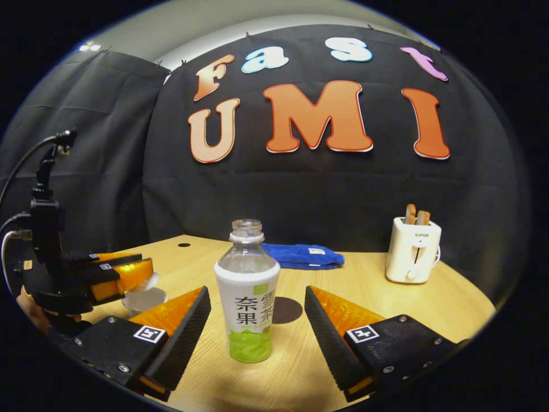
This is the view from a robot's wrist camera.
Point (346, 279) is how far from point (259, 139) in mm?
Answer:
534mm
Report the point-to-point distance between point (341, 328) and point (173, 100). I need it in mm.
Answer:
1055mm
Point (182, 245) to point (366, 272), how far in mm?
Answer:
640mm
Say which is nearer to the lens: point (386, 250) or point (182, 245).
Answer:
Point (386, 250)
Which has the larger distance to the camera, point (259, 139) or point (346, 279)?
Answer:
Point (259, 139)
